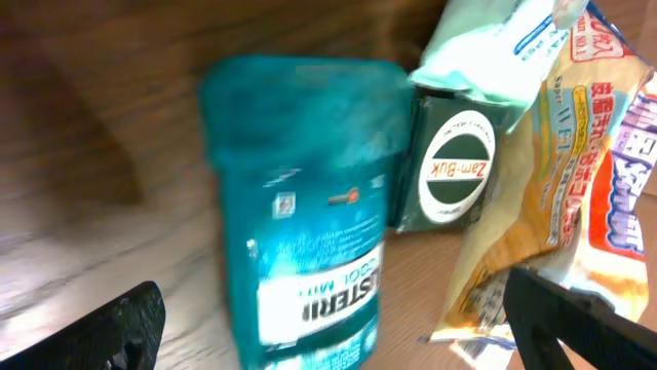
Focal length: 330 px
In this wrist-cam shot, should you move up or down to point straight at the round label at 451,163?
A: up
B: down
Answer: A
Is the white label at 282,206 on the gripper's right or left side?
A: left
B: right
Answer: A
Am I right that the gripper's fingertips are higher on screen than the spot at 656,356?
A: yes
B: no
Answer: A
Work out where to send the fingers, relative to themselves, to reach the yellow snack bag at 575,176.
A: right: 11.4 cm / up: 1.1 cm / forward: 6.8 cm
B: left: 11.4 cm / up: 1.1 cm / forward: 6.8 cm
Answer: A
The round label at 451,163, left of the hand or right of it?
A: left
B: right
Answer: B
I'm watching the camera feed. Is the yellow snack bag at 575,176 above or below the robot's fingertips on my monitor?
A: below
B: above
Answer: B
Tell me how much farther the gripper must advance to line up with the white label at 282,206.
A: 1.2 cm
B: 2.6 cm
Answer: B
